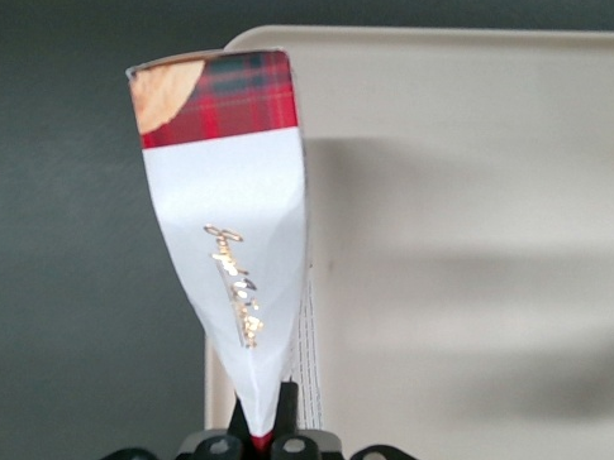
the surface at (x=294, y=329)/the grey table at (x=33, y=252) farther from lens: The grey table at (x=33, y=252).
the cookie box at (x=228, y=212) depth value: 12.1 cm.
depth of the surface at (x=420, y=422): 28.4 cm.
